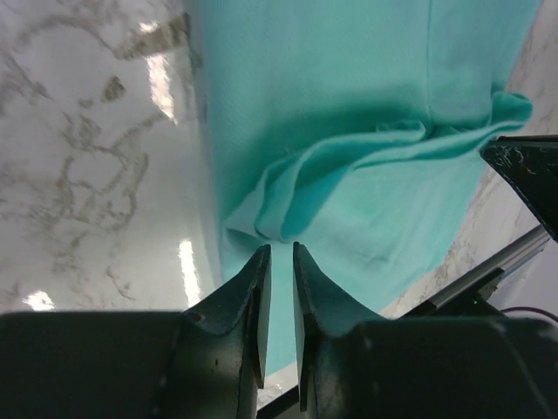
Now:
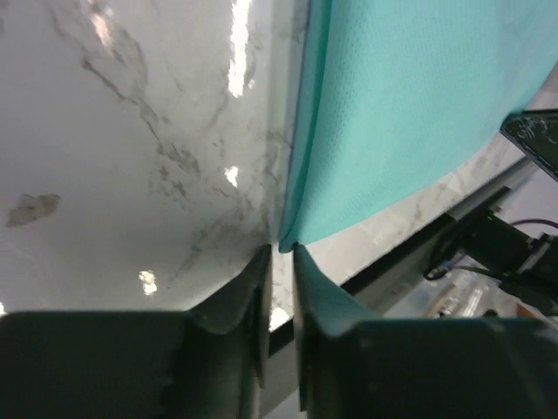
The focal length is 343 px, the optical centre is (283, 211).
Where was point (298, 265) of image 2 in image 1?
on the gripper
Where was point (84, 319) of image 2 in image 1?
on the gripper
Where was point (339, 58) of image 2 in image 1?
hidden
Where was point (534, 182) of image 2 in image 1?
[548, 253]
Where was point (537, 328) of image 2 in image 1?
on the gripper
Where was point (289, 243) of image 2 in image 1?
hidden
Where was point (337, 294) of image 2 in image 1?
on the gripper
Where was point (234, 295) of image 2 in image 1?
on the gripper
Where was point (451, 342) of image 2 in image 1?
on the gripper
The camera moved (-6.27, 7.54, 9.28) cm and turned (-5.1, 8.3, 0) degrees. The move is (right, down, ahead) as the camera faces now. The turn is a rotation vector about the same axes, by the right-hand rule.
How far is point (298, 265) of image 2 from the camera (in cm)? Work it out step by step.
Match in image 1: it moves with the camera, so can't triangulate
Estimated depth ~ 12.1 cm
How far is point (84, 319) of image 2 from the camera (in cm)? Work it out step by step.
Match in image 1: it moves with the camera, so can't triangulate
Estimated depth ~ 3.4 cm
